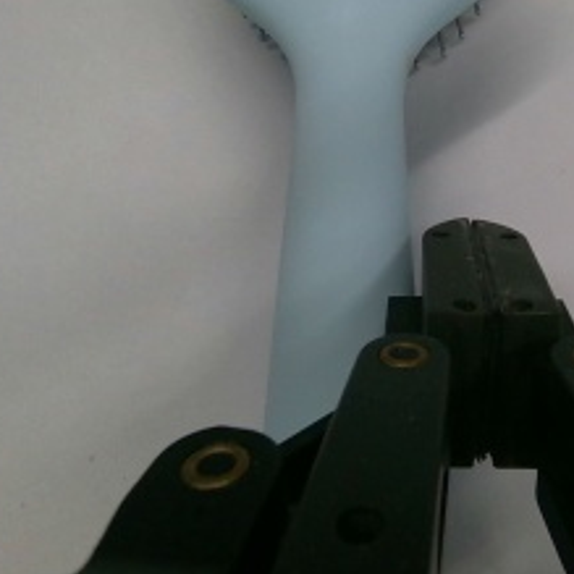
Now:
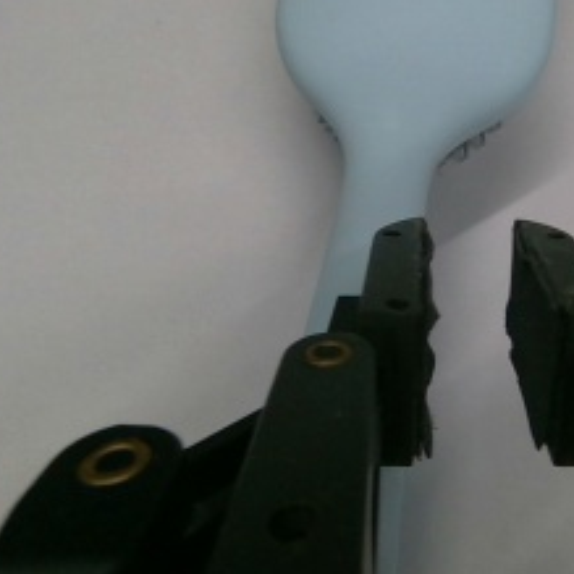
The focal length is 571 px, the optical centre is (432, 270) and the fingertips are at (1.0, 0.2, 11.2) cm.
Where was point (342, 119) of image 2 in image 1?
[288, 35]
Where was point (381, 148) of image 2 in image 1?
[337, 67]
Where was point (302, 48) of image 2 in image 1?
out of view
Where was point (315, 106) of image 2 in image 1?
[252, 19]
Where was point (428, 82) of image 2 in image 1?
out of view
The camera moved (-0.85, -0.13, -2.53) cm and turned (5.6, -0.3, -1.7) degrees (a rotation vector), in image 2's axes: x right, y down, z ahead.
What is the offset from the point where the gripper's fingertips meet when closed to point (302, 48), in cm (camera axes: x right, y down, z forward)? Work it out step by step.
Match in image 1: out of view, so can't triangulate
Estimated depth ≈ 13.8 cm
Right of the camera = (x − centre x) × depth ÷ focal length = (302 − 432) × 13.8 ÷ 571 = -3.1 cm
Down from the camera = (y − centre y) × depth ÷ focal length = (48 − 270) × 13.8 ÷ 571 = -5.4 cm
Offset = (right, down, depth) − fingertips = (-3.1, -5.4, 13.8) − (1.0, 0.2, 11.2) = (-4.1, -5.6, 2.6) cm
Between the fingers? no
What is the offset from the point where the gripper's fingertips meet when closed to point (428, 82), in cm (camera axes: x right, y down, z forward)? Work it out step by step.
Match in image 1: out of view, so can't triangulate
Estimated depth ≈ 13.6 cm
Right of the camera = (x − centre x) × depth ÷ focal length = (428 − 432) × 13.6 ÷ 571 = -0.1 cm
Down from the camera = (y − centre y) × depth ÷ focal length = (82 − 270) × 13.6 ÷ 571 = -4.5 cm
Offset = (right, down, depth) − fingertips = (-0.1, -4.5, 13.6) − (1.0, 0.2, 11.2) = (-1.1, -4.7, 2.4) cm
Between the fingers? no
